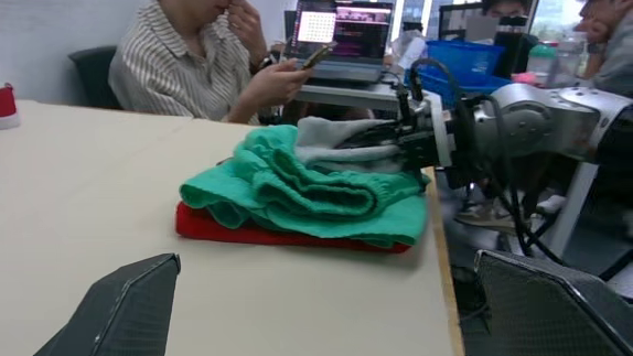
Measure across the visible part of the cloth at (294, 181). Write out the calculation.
Actual span ≈ 20.9 cm
Edge pixels: (206, 170), (422, 197)
Span in the image = √((422 - 206)² + (197 - 170)²) = 218 px
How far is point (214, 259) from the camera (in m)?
0.364
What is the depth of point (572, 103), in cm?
39.5
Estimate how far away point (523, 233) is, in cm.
38.0
